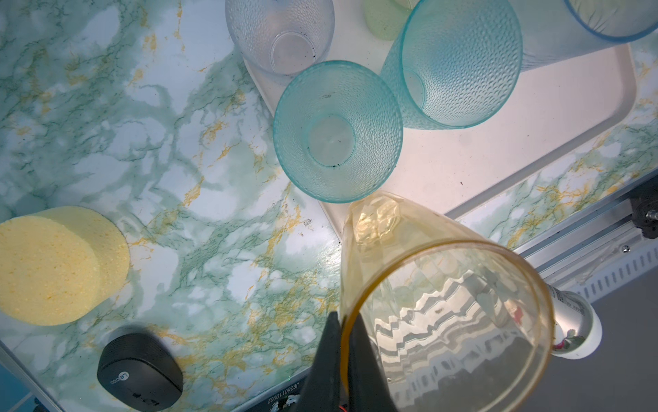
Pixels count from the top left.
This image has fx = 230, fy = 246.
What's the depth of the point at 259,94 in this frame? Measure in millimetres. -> approx. 239 millimetres
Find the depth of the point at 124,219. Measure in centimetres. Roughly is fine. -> approx. 26 centimetres
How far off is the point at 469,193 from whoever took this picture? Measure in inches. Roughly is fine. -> approx. 10 inches
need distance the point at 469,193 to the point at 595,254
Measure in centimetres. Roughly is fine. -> approx. 21 centimetres
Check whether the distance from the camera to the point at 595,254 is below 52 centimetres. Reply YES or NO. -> YES
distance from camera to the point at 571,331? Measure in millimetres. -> approx. 238 millimetres
